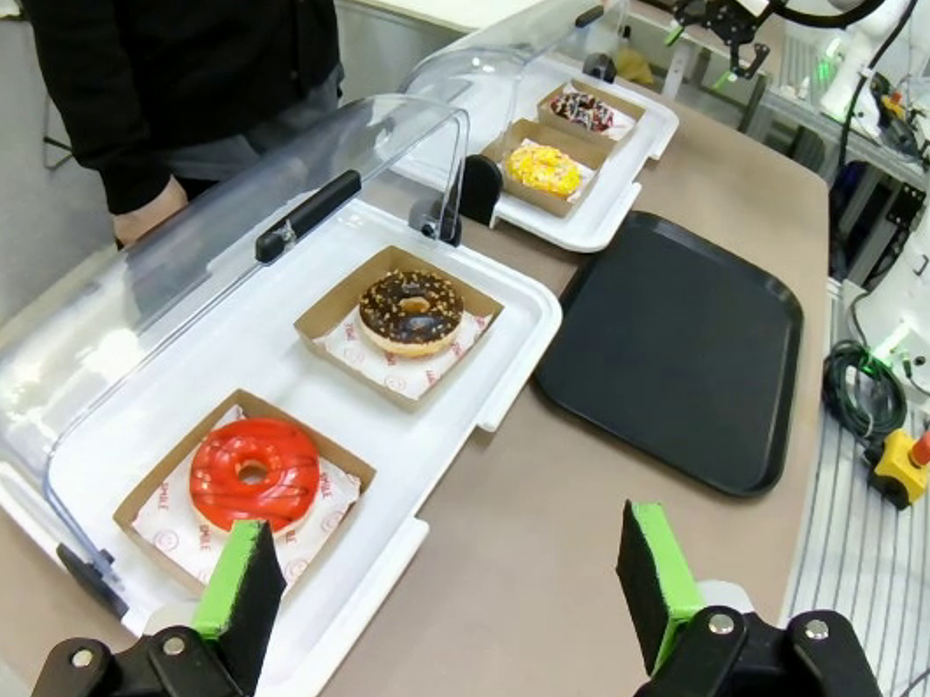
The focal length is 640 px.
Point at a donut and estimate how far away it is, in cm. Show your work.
Pixel: (257, 467)
Edges: (192, 470), (318, 478)
Span in the image = √((318 - 192)² + (478 - 470)²) = 126 px
Actual span ≈ 9.1 cm
Distance = focal length · actual span / span in the image = 640 · 9.1 / 126 = 46.2 cm
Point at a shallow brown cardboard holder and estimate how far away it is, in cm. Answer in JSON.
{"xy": [339, 455], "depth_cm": 45.8}
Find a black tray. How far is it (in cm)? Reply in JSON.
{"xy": [674, 348], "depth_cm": 60.9}
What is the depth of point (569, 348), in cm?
59.3
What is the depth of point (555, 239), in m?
0.666
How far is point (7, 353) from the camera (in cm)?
31.9
